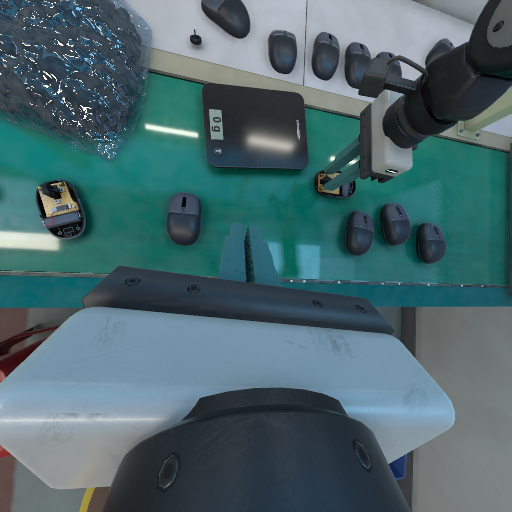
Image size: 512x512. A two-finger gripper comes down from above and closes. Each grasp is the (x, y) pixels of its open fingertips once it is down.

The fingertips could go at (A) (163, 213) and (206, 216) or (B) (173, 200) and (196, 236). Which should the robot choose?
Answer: A

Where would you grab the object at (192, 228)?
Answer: [[163, 216], [206, 220]]

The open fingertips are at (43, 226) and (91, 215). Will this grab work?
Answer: Yes

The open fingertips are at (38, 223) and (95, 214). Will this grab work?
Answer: Yes

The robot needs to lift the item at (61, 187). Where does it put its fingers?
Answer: [[36, 221], [95, 216]]

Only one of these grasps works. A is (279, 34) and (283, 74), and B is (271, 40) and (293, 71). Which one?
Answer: A

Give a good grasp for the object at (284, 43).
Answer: [[264, 52], [299, 55]]

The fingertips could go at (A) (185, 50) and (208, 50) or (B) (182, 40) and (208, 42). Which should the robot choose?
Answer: B

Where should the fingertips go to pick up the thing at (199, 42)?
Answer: [[184, 40], [207, 42]]

